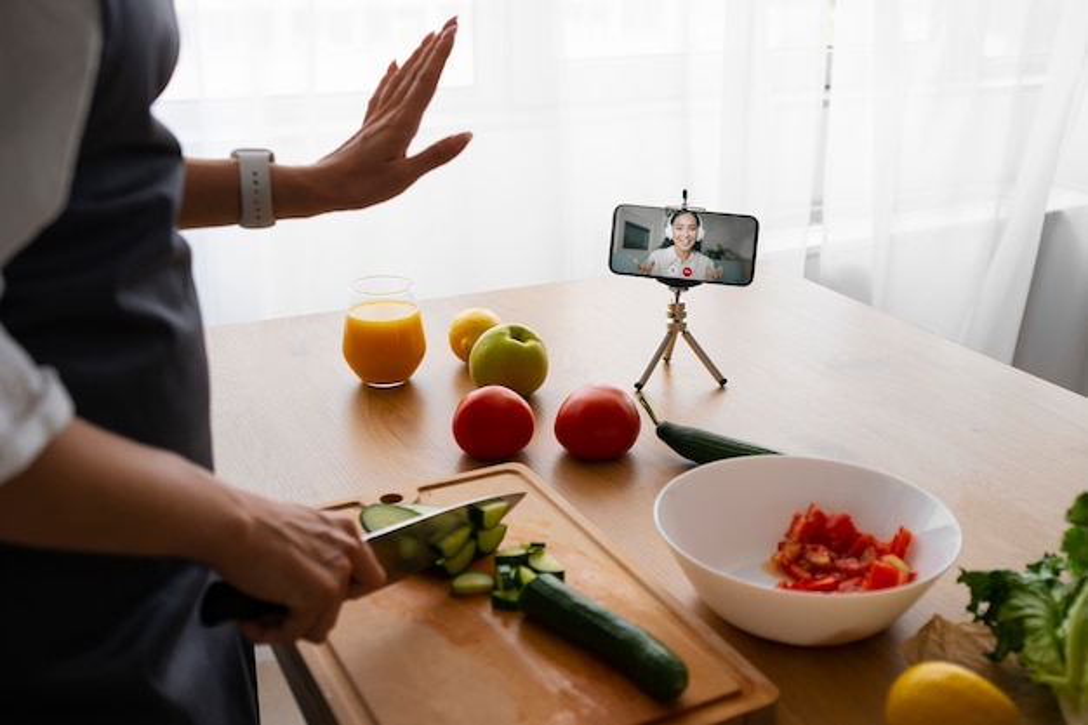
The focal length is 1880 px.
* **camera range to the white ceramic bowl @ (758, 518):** 1.58 m
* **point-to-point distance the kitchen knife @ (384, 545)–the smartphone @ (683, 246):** 0.58 m
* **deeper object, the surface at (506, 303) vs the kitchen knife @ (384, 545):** The surface at (506, 303)
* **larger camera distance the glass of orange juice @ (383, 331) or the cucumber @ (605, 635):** The glass of orange juice
